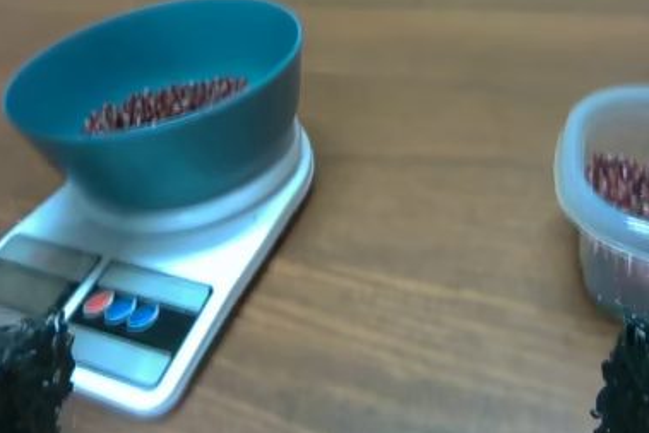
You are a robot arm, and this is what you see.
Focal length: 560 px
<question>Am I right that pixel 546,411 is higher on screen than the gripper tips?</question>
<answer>No.</answer>
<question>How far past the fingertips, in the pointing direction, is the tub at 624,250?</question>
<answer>Roughly 106 mm.</answer>
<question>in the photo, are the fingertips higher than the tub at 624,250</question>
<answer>No.</answer>
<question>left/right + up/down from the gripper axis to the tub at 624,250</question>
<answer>Right by 107 mm, down by 55 mm.</answer>
